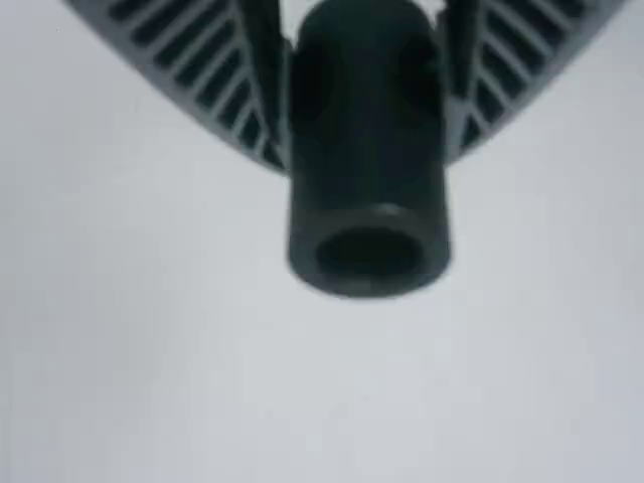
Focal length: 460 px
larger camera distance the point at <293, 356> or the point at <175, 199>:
the point at <293, 356>
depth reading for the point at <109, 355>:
0.27 m
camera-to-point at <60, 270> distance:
0.25 m
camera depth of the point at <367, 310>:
0.27 m
